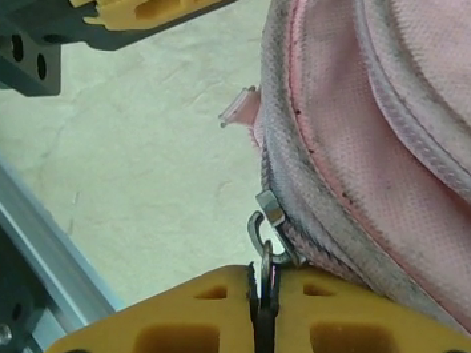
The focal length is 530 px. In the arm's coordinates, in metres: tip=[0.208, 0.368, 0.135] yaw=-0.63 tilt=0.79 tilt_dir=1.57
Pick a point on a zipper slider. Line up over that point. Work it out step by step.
Zipper slider: pixel (272, 211)
Where the gripper would land: (433, 231)
Offset right in the picture ~ 0.003 m
Offset up in the picture ~ 0.015 m
Picture right, in the arm's axes = (cos(yaw), sin(yaw)) = (cos(-0.63), sin(-0.63)) = (0.808, -0.589)
Picture up, in the arm's axes = (-sin(yaw), cos(yaw)) = (0.589, 0.808)
Move = offset right * picture right + offset up * picture up = 0.003 * (0.808, -0.589) + 0.015 * (0.589, 0.808) = (0.011, 0.010) m
New position = tip + move = (0.208, 0.368) + (0.011, 0.010) = (0.219, 0.378) m
Distance to move = sqrt(0.011**2 + 0.010**2) = 0.015 m
Lined up to begin with (within 0.02 m)? 0.015 < 0.02, so yes
